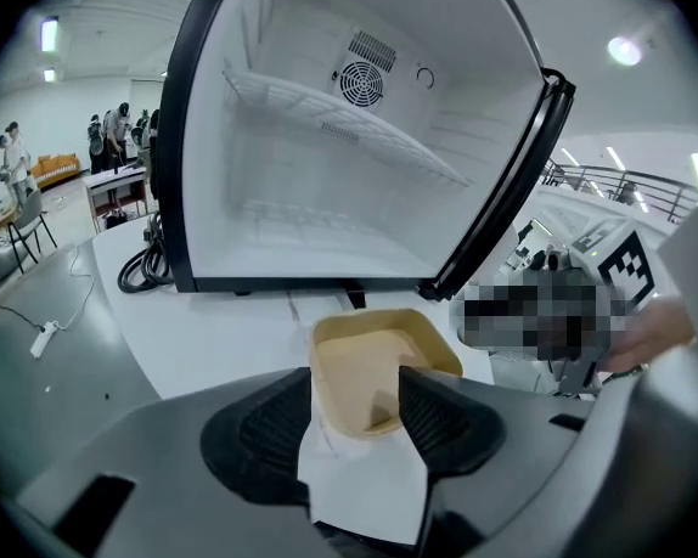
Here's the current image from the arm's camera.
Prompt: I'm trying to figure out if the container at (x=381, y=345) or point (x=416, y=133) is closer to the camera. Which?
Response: the container at (x=381, y=345)

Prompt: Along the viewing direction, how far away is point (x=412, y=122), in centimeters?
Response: 30.2cm

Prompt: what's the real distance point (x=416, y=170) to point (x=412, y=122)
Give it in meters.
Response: 0.109m

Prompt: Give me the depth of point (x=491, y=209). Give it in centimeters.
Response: 24.8cm

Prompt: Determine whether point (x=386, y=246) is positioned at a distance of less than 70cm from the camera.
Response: yes

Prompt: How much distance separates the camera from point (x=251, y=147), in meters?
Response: 0.240m

